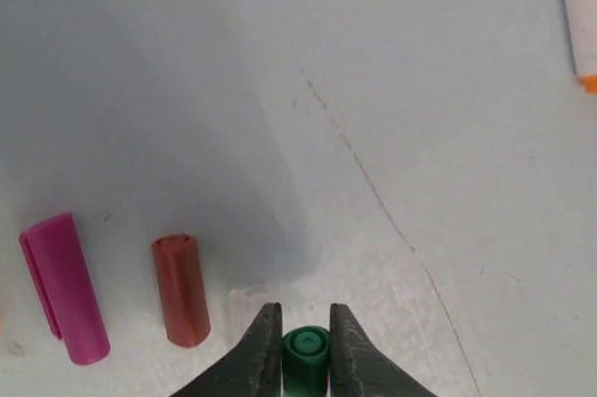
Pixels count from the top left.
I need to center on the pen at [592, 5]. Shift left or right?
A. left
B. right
B.
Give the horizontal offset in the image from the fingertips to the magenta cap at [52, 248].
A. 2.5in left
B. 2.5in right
A.
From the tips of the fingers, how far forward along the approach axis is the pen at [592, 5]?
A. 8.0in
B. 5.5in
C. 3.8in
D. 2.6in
D.
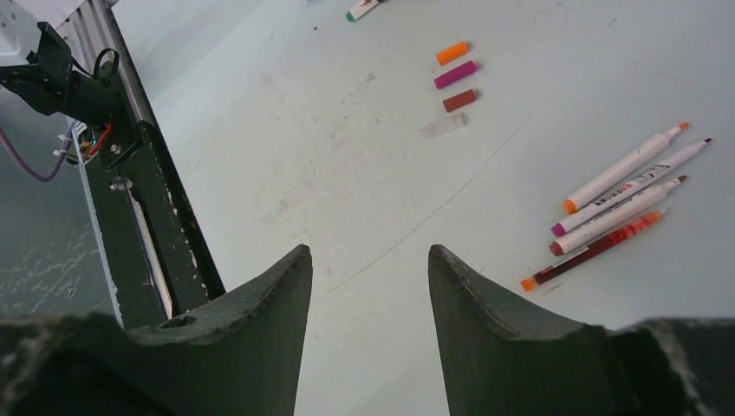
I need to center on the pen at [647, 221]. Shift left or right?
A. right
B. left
A.
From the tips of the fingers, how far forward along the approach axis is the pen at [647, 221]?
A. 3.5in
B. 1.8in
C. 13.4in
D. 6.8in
A.
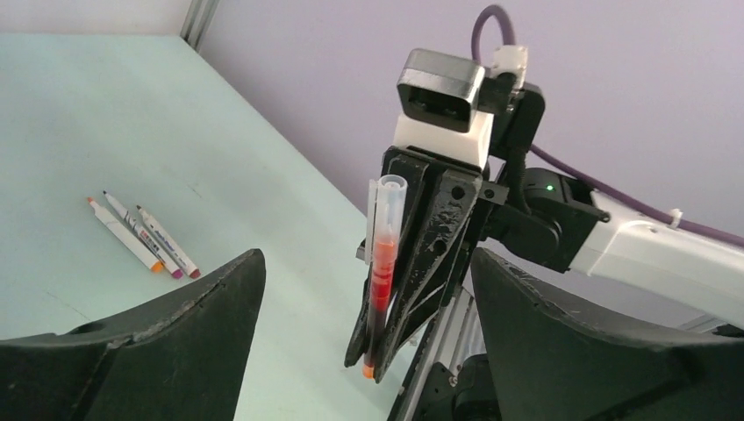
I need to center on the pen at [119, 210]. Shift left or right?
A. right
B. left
B.
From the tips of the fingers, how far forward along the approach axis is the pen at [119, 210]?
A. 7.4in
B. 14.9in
A.
